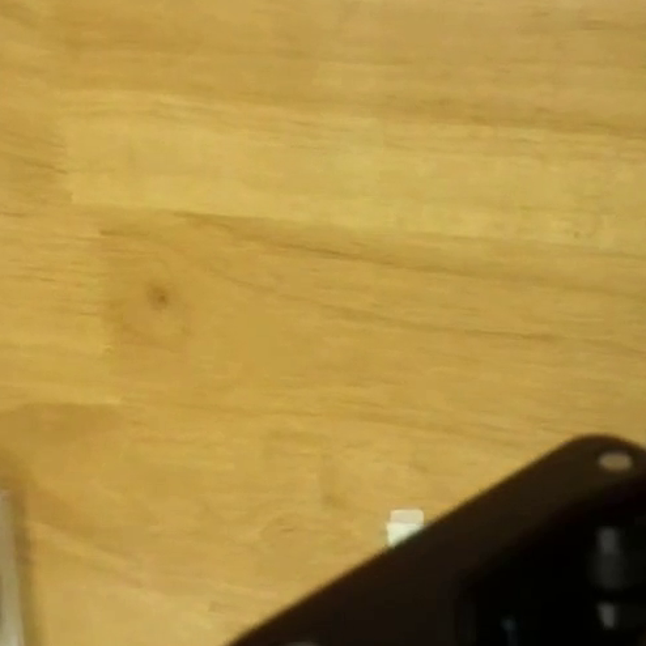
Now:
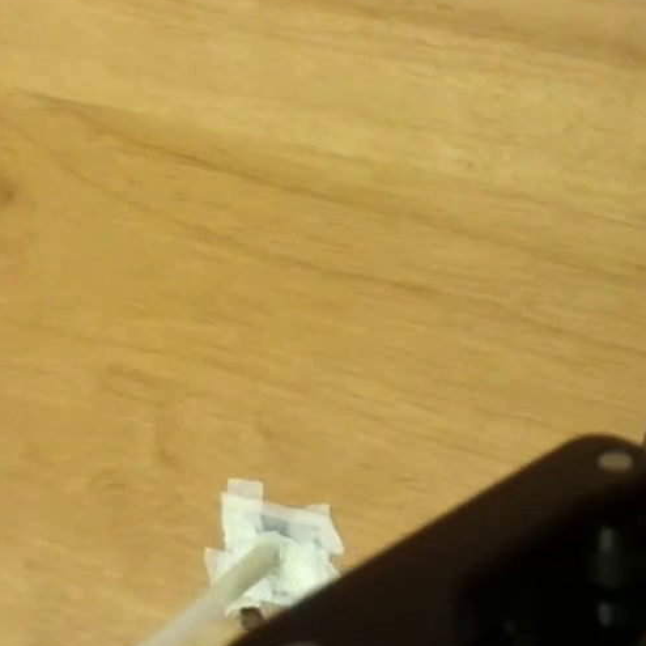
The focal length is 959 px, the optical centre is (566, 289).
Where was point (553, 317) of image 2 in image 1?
out of view
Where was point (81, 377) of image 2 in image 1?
[246, 443]
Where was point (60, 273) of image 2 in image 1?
[218, 359]
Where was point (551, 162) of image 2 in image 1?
[645, 225]
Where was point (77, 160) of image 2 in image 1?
[225, 263]
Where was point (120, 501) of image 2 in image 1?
[293, 541]
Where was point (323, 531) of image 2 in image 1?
hidden
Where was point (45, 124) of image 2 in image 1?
[191, 237]
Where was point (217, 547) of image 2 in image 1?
hidden
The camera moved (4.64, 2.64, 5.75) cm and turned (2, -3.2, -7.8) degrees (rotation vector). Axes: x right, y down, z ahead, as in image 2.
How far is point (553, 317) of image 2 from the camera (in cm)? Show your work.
Same point in image 1: out of view, so can't triangulate
Depth by eye ≈ 24.4 cm
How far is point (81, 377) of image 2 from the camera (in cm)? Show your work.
Same point in image 1: (246, 443)
Lens distortion: small
Without the rotation = (246, 443) rotated by (-2, 3.2, 7.8) degrees = (283, 434)
Disparity in x = 283 - 81 = 202 px
Pixels from centre = 283 - 566 = -283 px
Depth = (focal length * move right - pixels from centre * move ahead) / disparity = (959 * 4.64 - (-283) * 5.75) / 202 = (4449.76 - (-1627.25)) / 202 = 6077.01 / 202 = 30.1 cm
